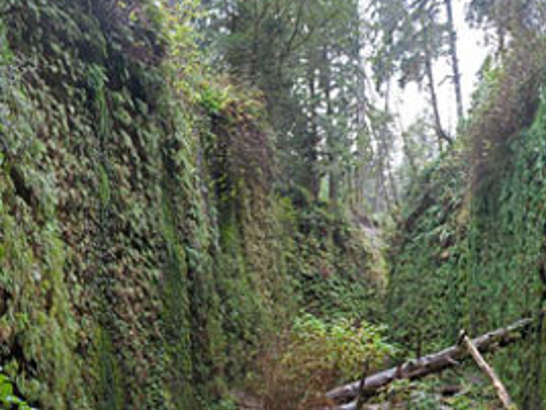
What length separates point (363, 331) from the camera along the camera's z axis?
905 centimetres

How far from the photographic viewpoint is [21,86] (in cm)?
769

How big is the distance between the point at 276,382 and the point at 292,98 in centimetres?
1208

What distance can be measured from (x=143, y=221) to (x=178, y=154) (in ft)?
5.73

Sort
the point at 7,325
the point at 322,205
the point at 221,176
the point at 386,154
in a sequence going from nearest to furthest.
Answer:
the point at 7,325, the point at 221,176, the point at 322,205, the point at 386,154

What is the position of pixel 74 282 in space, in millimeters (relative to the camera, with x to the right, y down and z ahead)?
(-2223, 901, 8060)

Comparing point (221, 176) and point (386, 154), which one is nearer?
point (221, 176)

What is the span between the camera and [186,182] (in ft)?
38.1

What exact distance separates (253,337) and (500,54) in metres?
7.16

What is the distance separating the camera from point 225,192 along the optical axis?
14.1 meters

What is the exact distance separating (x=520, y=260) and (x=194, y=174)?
5.85 metres

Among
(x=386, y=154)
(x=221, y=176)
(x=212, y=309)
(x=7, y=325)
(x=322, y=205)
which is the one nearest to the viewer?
(x=7, y=325)

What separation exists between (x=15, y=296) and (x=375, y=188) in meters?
38.7

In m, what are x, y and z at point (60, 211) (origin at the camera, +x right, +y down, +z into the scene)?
(-2.38, 0.09, 8.12)

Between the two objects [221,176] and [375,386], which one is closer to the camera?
[375,386]

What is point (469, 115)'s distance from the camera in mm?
14930

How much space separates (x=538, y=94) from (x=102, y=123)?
274 inches

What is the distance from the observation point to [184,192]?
11519 mm

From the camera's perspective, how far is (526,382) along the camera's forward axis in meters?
9.45

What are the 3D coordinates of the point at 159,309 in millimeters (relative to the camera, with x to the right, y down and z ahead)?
(-1596, 1518, 9985)

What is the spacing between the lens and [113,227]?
934cm

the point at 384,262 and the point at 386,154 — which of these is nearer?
the point at 384,262

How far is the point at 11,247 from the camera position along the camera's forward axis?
6.53 m
